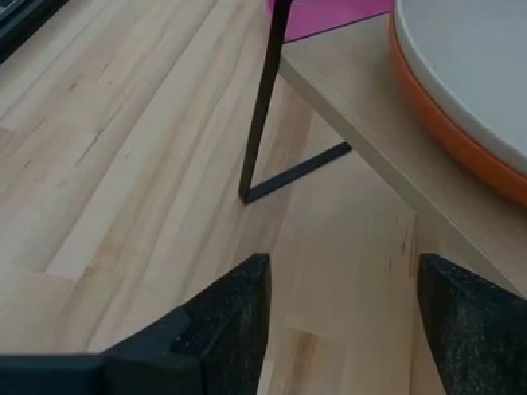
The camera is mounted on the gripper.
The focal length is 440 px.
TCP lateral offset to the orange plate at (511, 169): right: 2.8 in
